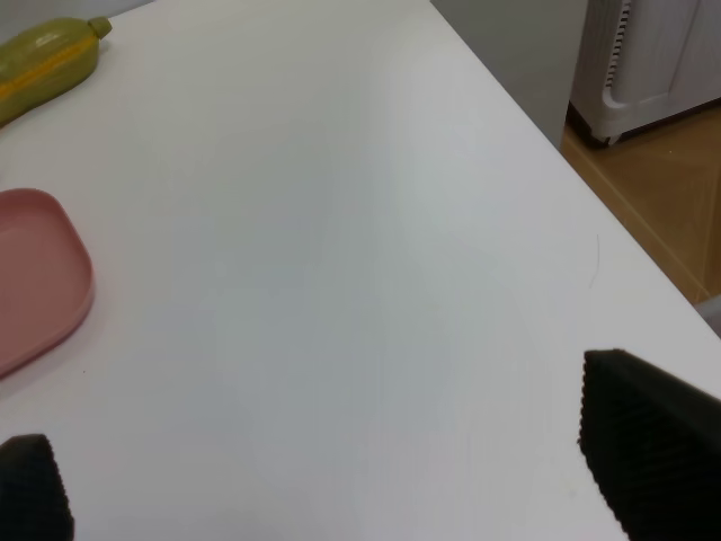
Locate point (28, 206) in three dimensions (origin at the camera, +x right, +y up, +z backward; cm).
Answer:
(-21.9, 4.5, -45.6)

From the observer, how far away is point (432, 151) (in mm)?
454

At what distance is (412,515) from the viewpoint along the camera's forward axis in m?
0.307

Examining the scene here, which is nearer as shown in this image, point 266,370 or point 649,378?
point 649,378

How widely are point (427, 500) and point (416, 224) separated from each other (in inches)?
6.67

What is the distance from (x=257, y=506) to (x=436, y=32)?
386 mm

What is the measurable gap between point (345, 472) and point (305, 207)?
17.9 centimetres

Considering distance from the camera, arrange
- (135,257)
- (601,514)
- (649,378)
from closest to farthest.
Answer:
(649,378), (601,514), (135,257)

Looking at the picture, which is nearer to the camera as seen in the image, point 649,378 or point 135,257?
point 649,378

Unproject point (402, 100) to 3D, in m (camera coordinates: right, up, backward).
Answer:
(0.032, 0.125, -0.490)

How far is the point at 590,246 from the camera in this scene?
0.389 m

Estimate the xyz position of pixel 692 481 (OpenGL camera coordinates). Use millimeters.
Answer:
(42, -26, -87)

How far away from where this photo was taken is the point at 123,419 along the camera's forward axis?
0.354 m

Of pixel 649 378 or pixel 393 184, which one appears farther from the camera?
pixel 393 184

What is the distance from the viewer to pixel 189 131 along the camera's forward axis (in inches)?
19.58

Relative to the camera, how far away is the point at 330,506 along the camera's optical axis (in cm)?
31.4

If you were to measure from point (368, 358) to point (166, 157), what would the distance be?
22.7 centimetres

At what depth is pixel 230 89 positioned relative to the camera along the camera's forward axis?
52.3cm

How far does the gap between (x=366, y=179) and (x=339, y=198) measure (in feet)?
0.077

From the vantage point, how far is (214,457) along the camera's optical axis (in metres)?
0.335

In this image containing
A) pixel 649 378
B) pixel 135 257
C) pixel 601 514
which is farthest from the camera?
pixel 135 257

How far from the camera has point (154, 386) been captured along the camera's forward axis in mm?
364

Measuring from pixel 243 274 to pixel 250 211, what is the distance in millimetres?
52
